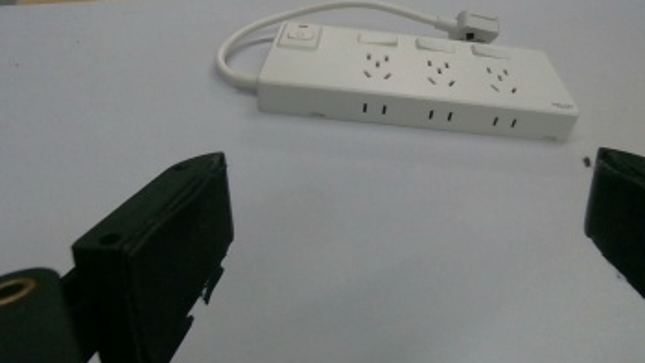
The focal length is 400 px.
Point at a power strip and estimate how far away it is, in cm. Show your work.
Position in the image: (341, 74)
Edges: (265, 65), (571, 97)
Size in pixels = sqrt((571 - 265)^2 + (97 - 65)^2) = 308 px
Physical size: about 21.1 cm
Distance = focal length * physical size / size in pixels = 400 * 21.1 / 308 = 27.4 cm
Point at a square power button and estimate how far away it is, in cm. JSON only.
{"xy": [299, 37], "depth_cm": 29.2}
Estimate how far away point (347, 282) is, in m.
0.18
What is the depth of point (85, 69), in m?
0.28
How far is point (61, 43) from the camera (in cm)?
30.7
